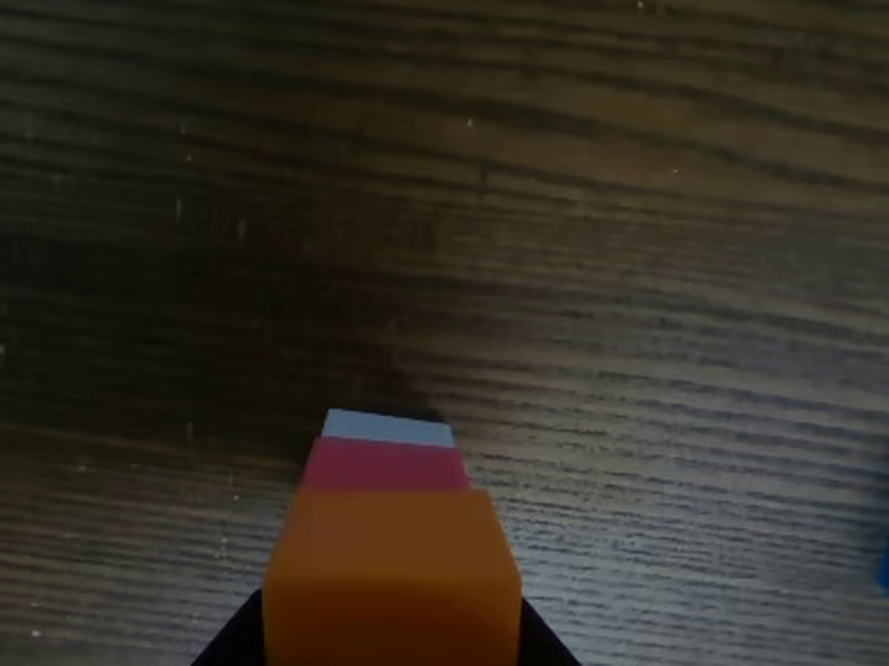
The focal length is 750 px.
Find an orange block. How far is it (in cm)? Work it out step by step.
Position in the image: (389, 577)
Endpoints: (265, 633), (518, 633)
Span in the image = 518 - 265 = 253 px
Real span ≈ 2.7 cm
Depth = focal length · real span / span in the image = 750 · 2.7 / 253 = 8.0 cm
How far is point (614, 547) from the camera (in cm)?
16.3
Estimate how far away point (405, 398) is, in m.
0.16
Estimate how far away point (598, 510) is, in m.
0.16
